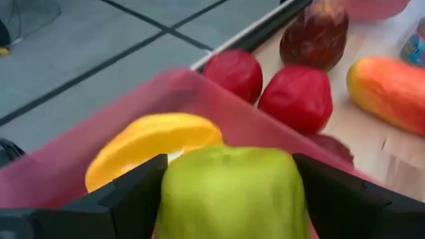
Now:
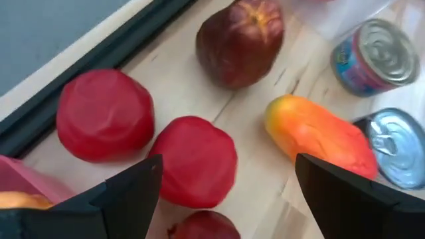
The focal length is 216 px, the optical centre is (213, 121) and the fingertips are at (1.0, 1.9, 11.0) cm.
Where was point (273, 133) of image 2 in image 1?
[358, 91]
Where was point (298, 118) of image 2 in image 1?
[379, 68]
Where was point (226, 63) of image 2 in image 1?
[306, 45]
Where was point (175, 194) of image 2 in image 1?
[289, 105]
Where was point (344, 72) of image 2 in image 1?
[419, 58]
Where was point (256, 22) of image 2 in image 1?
[326, 10]
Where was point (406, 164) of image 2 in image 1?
out of view
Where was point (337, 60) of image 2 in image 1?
[406, 52]
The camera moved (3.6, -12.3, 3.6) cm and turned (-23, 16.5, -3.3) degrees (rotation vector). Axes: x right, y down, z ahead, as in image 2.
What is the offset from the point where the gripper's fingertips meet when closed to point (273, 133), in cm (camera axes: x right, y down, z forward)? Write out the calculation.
Match in image 1: (358, 91)
Lens distortion: small
Without the rotation = (358, 91) rotated by (23, -16.5, 3.3) degrees = (296, 11)
Parallax in y = 11 - 133 = -122 px
Pixels from centre = 11 - 121 = -110 px
Depth = (focal length * move down - pixels from centre * move ahead) / parallax = (216 * (-12.3) - (-110) * 3.6) / (-122) = (-2656.8 - (-396)) / (-122) = -2260.8 / (-122) = 18.5 cm
Right of the camera = (x - centre x) * depth / focal length = (273 - 213) * 18.5 / 216 = 5.1 cm
Down from the camera = (y - centre y) * depth / focal length = (133 - 121) * 18.5 / 216 = 1.0 cm
From the fingertips = (right, down, depth) - fingertips = (5.1, 1.0, 18.5) - (1.0, 1.9, 11.0) = (4.1, -0.9, 7.5) cm
Between the fingers? no
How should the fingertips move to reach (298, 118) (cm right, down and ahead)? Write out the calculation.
Match in image 1: (379, 68)
Lens distortion: small
Without the rotation = (379, 68) rotated by (23, -16.5, 3.3) degrees = (320, -12)
Parallax in y = -12 - 118 = -130 px
Pixels from centre = -12 - 121 = -133 px
Depth = (focal length * move down - pixels from centre * move ahead) / parallax = (216 * (-12.3) - (-133) * 3.6) / (-130) = (-2656.8 - (-478.8)) / (-130) = -2178 / (-130) = 16.8 cm
Right of the camera = (x - centre x) * depth / focal length = (298 - 213) * 16.8 / 216 = 6.6 cm
Down from the camera = (y - centre y) * depth / focal length = (118 - 121) * 16.8 / 216 = -0.2 cm
From the fingertips = (right, down, depth) - fingertips = (6.6, -0.2, 16.8) - (1.0, 1.9, 11.0) = (5.6, -2.1, 5.8) cm
Between the fingers? no
